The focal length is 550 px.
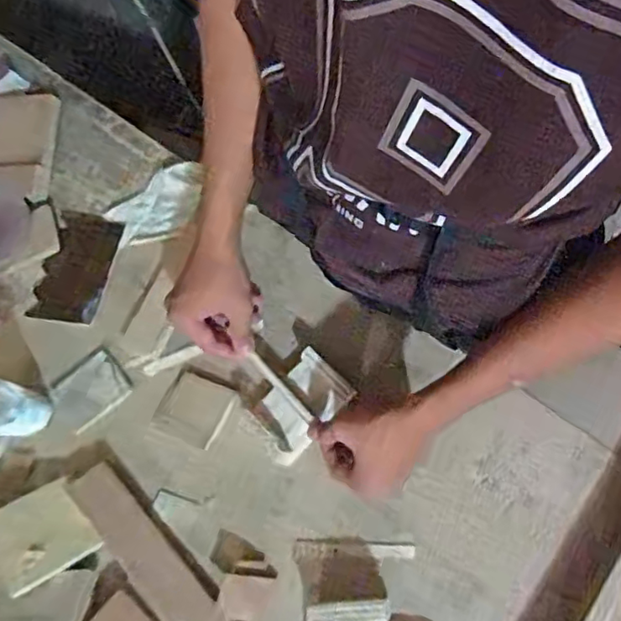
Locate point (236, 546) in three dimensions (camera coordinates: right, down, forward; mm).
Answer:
(-66, 233, 591)

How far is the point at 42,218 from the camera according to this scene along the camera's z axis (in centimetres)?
77.5

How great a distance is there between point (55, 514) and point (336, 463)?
11.48 inches

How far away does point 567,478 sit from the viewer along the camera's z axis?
53.6cm

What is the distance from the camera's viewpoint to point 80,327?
719 millimetres

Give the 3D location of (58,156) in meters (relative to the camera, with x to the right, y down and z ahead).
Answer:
(-0.322, -0.208, 0.798)

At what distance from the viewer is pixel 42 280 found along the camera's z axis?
75.7 cm

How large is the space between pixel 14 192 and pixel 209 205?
37.2 centimetres

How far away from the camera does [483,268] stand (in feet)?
1.284

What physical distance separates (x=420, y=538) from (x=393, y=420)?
0.540 ft

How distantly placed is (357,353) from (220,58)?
32.7 centimetres

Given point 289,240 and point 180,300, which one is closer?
point 180,300

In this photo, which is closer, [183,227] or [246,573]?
[246,573]

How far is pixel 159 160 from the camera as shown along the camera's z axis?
0.771 metres

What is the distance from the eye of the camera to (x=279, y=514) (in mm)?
598

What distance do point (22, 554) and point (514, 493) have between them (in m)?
0.485

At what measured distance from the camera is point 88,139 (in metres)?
0.802

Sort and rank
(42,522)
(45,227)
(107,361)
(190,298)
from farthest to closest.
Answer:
(45,227) → (107,361) → (42,522) → (190,298)

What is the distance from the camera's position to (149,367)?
2.233 ft

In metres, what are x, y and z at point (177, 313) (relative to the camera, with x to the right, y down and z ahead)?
(-0.121, 0.000, 0.570)

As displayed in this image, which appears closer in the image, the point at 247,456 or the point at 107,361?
the point at 247,456

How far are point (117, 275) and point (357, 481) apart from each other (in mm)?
394

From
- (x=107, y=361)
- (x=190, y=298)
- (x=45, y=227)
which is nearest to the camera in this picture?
(x=190, y=298)
